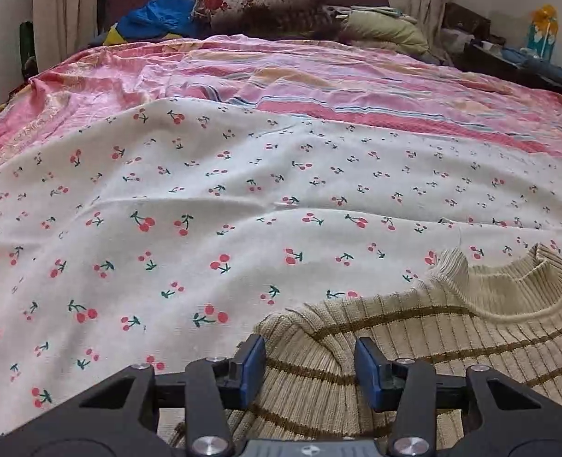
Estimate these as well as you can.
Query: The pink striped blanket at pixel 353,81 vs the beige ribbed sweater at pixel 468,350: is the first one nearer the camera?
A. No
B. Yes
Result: A
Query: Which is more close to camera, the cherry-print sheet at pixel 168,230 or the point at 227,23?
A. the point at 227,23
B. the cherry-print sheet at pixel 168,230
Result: B
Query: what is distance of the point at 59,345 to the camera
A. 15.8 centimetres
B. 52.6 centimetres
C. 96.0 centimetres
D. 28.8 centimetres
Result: A
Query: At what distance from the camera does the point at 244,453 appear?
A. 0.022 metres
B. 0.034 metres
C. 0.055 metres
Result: C
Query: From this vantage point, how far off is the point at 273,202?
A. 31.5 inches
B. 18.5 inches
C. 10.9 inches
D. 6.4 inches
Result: C
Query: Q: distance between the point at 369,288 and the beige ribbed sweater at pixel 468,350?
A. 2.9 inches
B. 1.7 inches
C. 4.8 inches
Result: A
